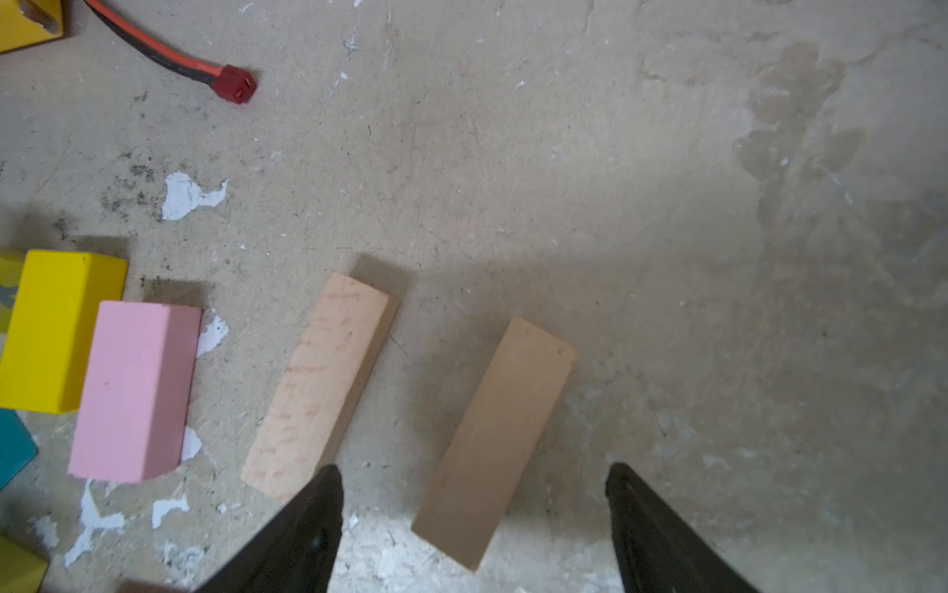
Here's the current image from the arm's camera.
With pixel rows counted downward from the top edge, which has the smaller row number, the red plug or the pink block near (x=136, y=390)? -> the red plug
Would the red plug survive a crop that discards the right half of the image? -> yes
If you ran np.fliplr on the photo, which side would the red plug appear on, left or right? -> right
